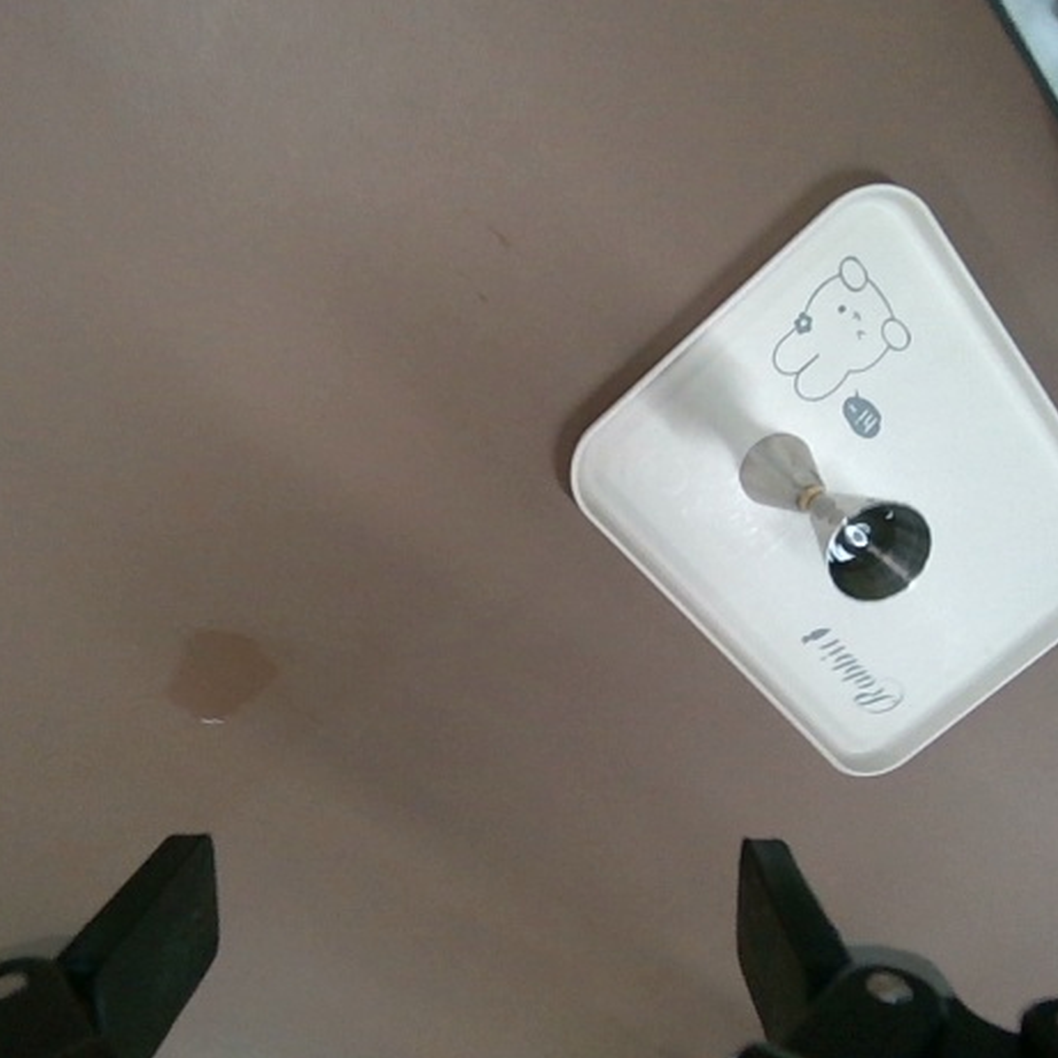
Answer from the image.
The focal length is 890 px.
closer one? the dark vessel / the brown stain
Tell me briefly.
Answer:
The dark vessel.
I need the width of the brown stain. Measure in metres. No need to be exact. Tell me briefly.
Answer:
Something like 0.05 m.
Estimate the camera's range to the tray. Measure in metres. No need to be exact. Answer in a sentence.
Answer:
I'd estimate 0.54 m.
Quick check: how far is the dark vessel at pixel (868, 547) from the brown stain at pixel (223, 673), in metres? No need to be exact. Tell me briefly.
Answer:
Close to 0.34 m.
